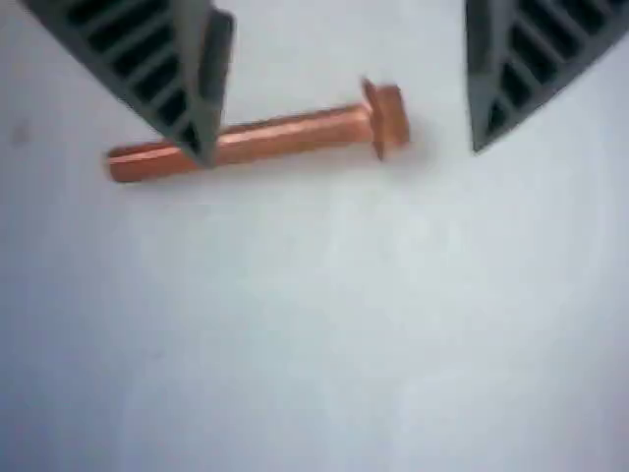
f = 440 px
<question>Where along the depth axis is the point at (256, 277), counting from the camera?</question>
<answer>roughly 24.3 cm</answer>
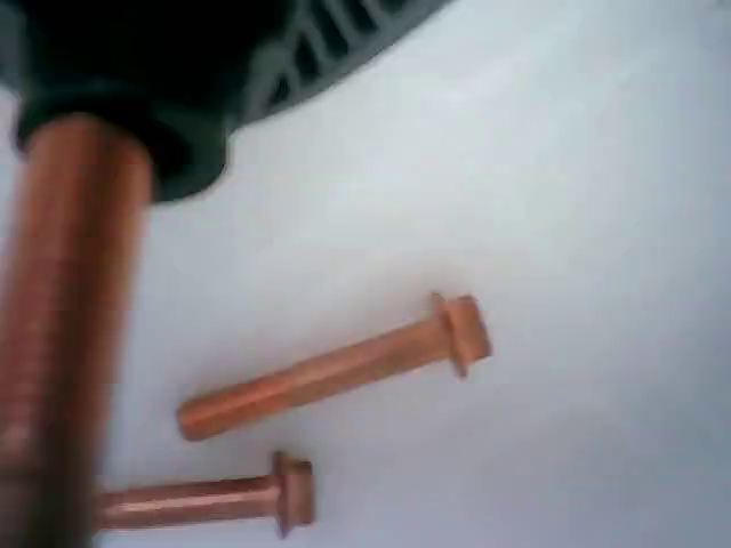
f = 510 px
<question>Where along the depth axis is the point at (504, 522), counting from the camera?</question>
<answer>roughly 18.3 cm</answer>
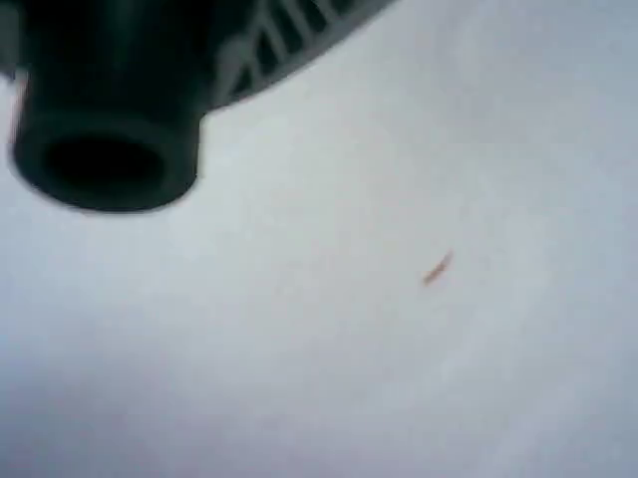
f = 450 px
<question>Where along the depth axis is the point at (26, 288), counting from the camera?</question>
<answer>roughly 19.3 cm</answer>
